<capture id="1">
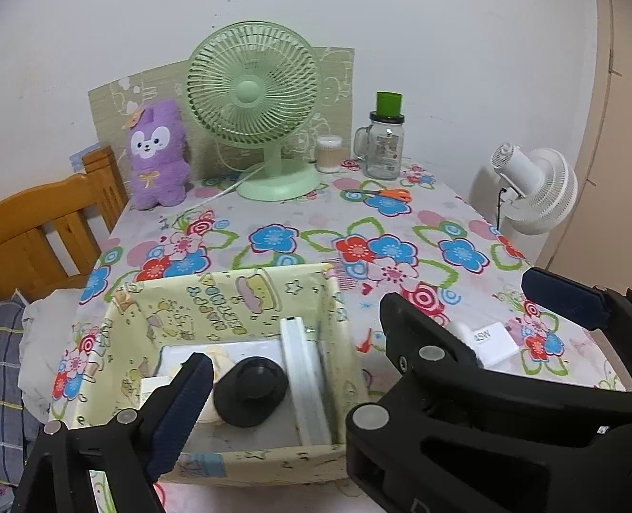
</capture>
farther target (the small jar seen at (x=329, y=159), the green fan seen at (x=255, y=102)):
The small jar
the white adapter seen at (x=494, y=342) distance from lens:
25 cm
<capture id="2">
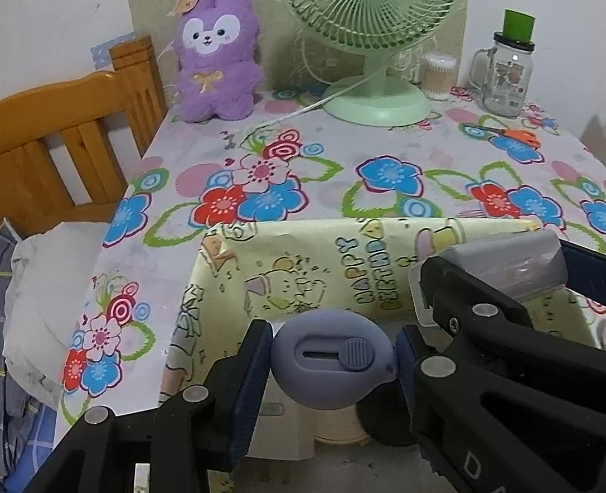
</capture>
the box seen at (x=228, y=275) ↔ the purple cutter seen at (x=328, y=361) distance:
9 cm
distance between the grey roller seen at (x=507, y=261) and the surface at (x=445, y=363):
7 cm
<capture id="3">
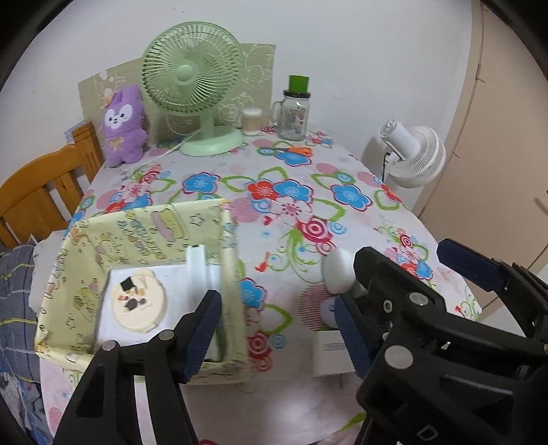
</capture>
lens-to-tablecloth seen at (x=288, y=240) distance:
30 cm
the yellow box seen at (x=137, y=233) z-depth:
19 cm
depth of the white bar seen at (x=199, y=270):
20 cm
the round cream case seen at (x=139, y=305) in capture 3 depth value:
19 cm
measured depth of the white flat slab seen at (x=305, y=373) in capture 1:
21 cm
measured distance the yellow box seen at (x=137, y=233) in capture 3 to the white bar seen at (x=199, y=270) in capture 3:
8 cm
